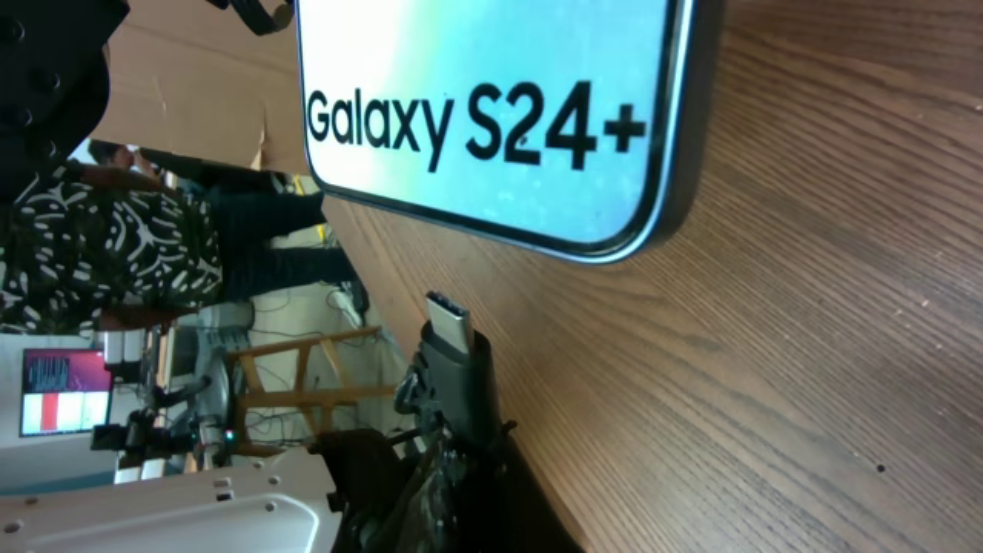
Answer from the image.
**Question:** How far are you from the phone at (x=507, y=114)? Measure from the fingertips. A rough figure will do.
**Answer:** 0.06 m

